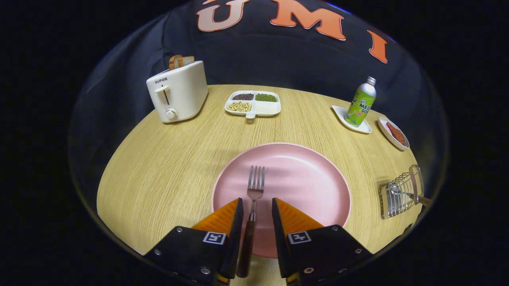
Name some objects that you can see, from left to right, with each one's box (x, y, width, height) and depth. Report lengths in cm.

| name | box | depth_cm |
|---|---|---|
| white toaster | [146, 61, 62, 62] | 24.0 |
| pink plate | [212, 143, 139, 115] | 20.5 |
| white divided tray | [224, 91, 57, 28] | 33.8 |
| white dish | [332, 105, 40, 28] | 32.6 |

